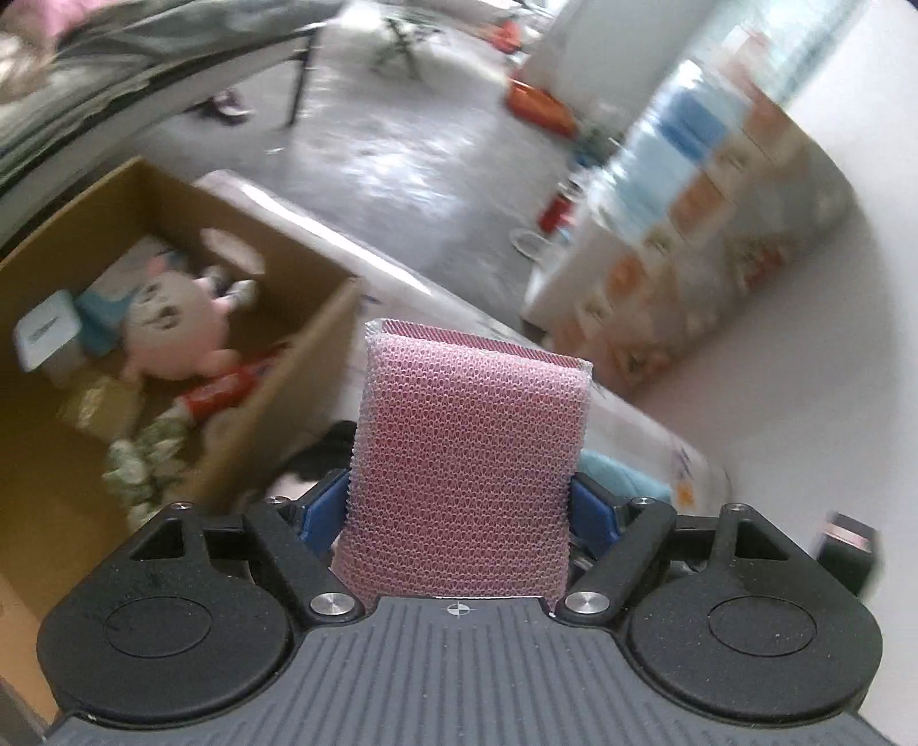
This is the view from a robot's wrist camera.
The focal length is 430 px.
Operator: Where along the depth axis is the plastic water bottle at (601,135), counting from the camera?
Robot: 172.7 cm.
